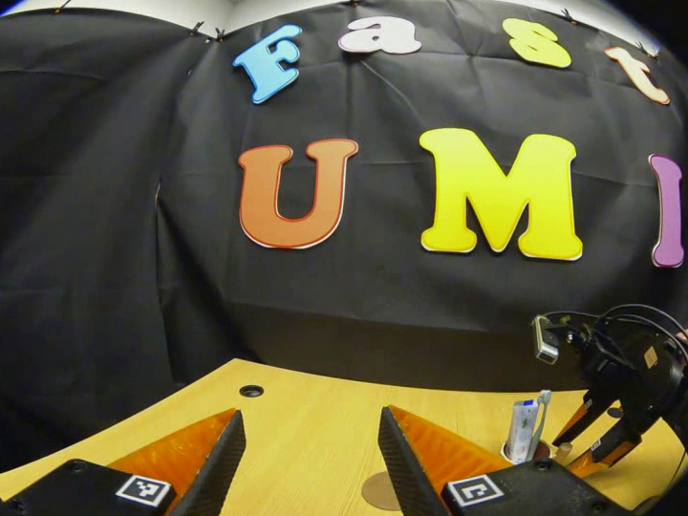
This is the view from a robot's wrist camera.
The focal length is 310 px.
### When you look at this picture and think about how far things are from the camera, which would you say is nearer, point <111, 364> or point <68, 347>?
point <68, 347>

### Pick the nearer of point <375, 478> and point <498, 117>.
point <375, 478>

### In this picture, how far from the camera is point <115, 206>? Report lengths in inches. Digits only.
24

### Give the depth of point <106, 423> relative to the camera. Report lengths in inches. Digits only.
21

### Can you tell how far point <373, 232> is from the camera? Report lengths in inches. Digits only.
25

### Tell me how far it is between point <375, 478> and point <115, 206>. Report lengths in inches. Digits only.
34

